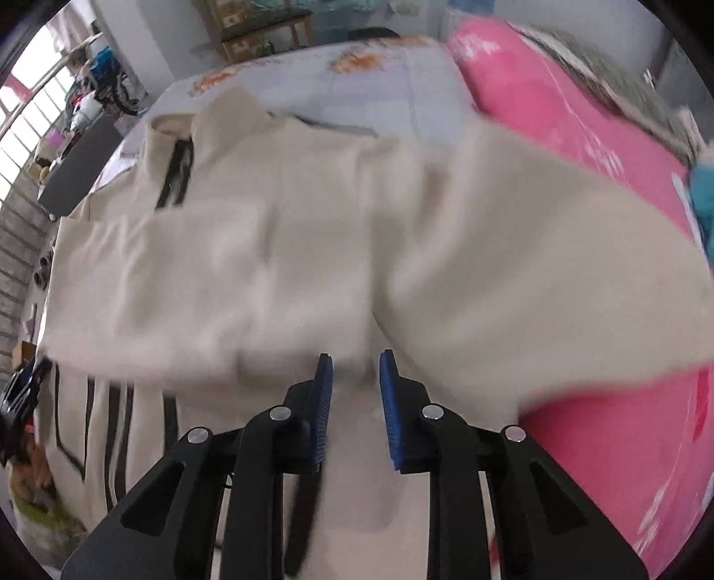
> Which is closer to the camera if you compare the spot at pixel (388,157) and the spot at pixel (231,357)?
the spot at pixel (231,357)
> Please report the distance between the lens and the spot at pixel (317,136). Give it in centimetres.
22.8 centimetres
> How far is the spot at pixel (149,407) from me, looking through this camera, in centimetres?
14.4 centimetres
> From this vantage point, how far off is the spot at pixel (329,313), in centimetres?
14.5 centimetres
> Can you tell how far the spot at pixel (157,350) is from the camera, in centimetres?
15.3 centimetres
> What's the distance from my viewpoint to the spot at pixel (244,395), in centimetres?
14.2 centimetres
